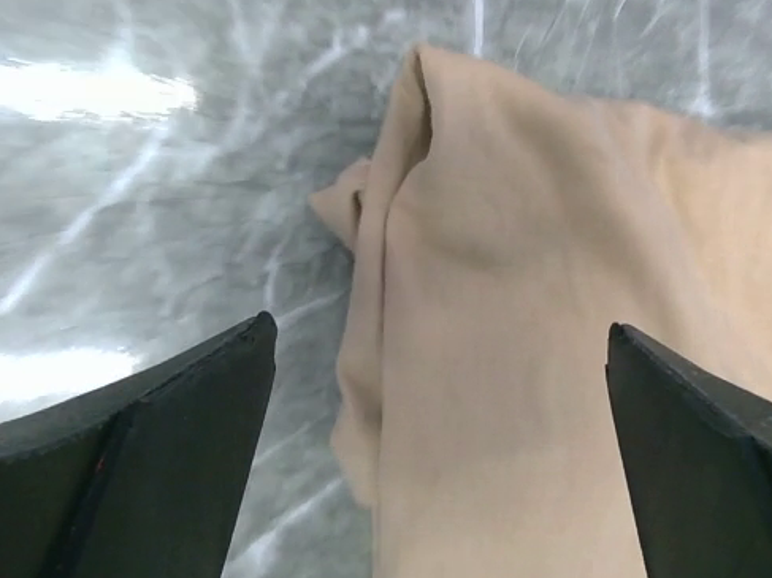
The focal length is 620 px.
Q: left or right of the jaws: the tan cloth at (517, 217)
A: Right.
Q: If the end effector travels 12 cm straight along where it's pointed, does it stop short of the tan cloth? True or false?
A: false
